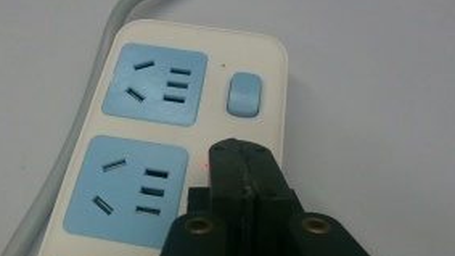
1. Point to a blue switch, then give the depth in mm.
x=245, y=94, 125 mm
